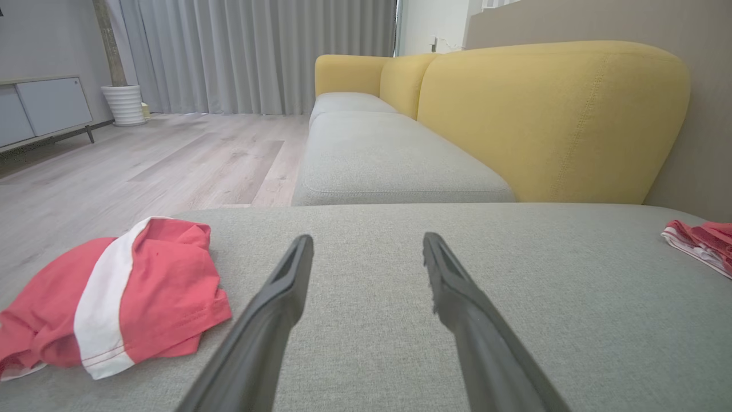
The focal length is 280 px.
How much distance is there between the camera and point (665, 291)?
0.989ft

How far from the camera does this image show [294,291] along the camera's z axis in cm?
8.1

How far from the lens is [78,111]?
194.4cm

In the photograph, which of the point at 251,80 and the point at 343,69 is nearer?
the point at 343,69

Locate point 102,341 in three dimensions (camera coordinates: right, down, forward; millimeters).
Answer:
(-195, 91, 198)

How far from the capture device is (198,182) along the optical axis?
1495mm

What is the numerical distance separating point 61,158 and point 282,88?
7.570 ft

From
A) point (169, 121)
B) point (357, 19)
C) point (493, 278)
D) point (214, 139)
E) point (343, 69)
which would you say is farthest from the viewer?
point (357, 19)

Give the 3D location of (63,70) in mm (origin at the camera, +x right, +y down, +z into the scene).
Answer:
(-2507, -1233, 2149)

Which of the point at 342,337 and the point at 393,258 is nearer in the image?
the point at 342,337

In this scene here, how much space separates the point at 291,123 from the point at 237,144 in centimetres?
97.3

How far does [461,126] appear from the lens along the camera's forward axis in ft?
3.570

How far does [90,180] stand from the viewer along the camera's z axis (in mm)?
1468

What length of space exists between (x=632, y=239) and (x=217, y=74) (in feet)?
13.106

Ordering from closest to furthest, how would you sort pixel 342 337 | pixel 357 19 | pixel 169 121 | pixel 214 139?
1. pixel 342 337
2. pixel 214 139
3. pixel 169 121
4. pixel 357 19

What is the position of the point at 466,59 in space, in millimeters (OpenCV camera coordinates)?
(403, -639, 1104)

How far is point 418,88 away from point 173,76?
318.2 cm

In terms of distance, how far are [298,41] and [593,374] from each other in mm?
3882

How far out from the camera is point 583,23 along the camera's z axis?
88.0 centimetres

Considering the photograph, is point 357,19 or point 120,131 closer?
point 120,131

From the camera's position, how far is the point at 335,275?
31.0 cm

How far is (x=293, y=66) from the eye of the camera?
3363mm

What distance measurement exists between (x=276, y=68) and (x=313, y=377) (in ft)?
12.578
